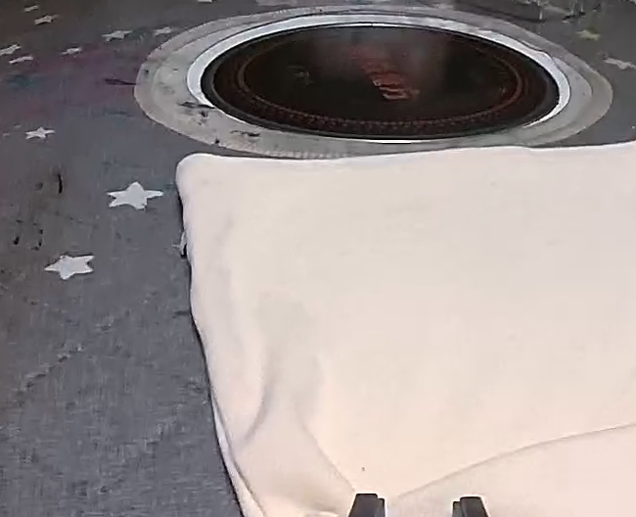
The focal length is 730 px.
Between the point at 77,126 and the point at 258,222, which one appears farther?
the point at 77,126

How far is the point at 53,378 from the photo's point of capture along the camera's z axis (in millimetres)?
233

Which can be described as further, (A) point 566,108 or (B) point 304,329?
(A) point 566,108

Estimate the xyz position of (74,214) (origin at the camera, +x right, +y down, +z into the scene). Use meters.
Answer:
(-0.112, -0.022, 0.323)

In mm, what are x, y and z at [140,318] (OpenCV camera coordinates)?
(-64, 21, 257)

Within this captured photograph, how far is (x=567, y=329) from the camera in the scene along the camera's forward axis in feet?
0.782

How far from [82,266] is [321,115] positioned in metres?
0.182

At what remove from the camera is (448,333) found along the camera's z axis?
9.32 inches

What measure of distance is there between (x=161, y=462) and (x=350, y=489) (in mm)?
58

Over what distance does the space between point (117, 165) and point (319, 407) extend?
0.680 feet

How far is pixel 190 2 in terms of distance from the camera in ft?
2.128

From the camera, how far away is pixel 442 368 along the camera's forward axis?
223mm

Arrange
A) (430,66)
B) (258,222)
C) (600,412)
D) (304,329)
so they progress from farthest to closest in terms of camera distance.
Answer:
(430,66) > (258,222) > (304,329) > (600,412)

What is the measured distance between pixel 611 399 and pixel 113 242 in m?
0.206

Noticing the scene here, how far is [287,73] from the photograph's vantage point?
48.1 cm

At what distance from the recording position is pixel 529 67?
1.634 ft

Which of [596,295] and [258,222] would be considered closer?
[596,295]

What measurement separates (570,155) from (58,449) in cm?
27.1

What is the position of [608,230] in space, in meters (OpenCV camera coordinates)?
(0.122, -0.013, 0.291)

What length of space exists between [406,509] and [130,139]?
0.283 m

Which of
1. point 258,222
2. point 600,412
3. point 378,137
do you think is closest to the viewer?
point 600,412

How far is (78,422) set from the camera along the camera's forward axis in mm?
216

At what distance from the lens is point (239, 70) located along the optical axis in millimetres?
486
